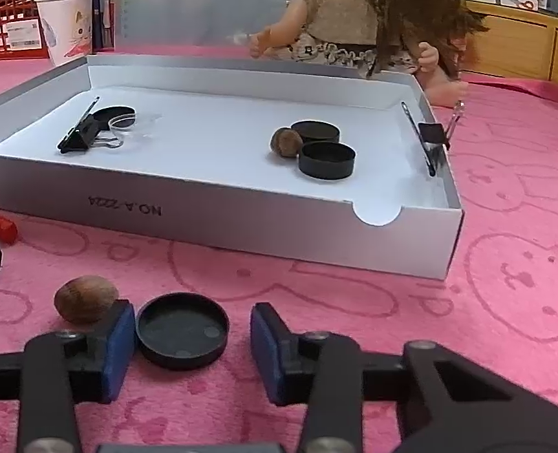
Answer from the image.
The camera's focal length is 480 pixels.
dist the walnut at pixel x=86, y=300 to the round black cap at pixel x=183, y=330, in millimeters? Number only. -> 39
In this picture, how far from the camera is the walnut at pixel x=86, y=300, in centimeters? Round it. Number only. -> 16
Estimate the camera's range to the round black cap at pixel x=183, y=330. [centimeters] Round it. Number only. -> 15
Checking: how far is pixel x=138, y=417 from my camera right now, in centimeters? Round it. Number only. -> 14
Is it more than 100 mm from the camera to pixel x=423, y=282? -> yes
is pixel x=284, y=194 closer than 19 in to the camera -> yes
